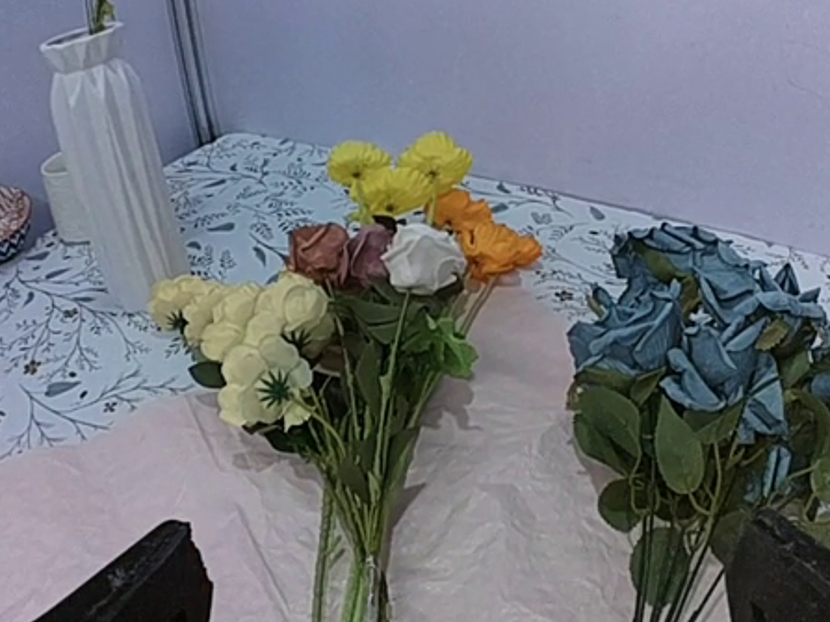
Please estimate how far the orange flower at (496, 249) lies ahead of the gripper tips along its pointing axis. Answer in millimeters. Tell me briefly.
About 392 mm, forward only.

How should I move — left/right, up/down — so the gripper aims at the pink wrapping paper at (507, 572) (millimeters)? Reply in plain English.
Needs 24 mm right and 191 mm down to point at the pink wrapping paper at (507, 572).

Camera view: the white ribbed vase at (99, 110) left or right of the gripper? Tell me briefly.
Left, that's it.

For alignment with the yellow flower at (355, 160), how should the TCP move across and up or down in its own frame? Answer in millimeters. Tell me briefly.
Shift 81 mm left and 66 mm down.

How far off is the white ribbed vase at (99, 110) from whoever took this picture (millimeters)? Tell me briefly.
Close to 412 mm.

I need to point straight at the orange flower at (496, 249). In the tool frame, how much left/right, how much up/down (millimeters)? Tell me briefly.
The gripper should go 30 mm right and 138 mm down.

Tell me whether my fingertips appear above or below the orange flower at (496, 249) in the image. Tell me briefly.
In the image, the fingertips are below the orange flower at (496, 249).

